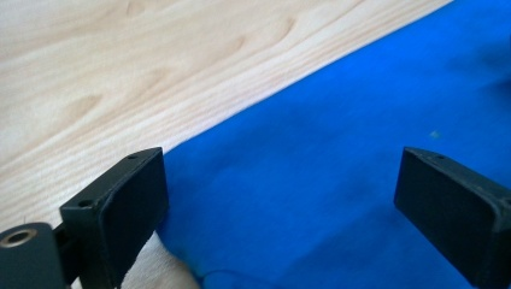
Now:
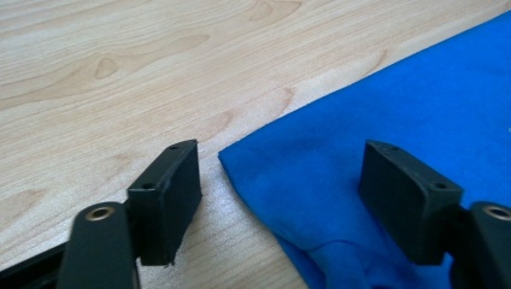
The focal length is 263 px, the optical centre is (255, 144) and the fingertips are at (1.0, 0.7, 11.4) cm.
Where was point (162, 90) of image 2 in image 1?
[184, 24]
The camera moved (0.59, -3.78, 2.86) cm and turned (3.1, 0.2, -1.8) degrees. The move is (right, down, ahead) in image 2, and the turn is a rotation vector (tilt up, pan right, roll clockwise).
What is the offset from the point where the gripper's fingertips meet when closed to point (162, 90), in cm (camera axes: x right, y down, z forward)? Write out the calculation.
Match in image 1: (184, 24)
Lens distortion: small
Corrected for the turn = (184, 24) rotated by (-3.1, -0.2, 1.8) degrees = (188, 39)
Disparity in y = 39 - 90 = -51 px
Pixels from centre = 39 - 144 = -105 px
Depth = (focal length × move down - pixels from centre × move ahead) / disparity = (263 × (-3.78) - (-105) × 2.86) / (-51) = (-994.14 - (-300.3)) / (-51) = -693.84 / (-51) = 13.6 cm
Right of the camera = (x - centre x) × depth / focal length = (162 - 255) × 13.6 / 263 = -4.8 cm
Down from the camera = (y - centre y) × depth / focal length = (90 - 144) × 13.6 / 263 = -2.8 cm
From the fingertips = (right, down, depth) - fingertips = (-4.8, -2.8, 13.6) - (1.0, 0.7, 11.4) = (-5.8, -3.5, 2.2) cm
Between the fingers? no
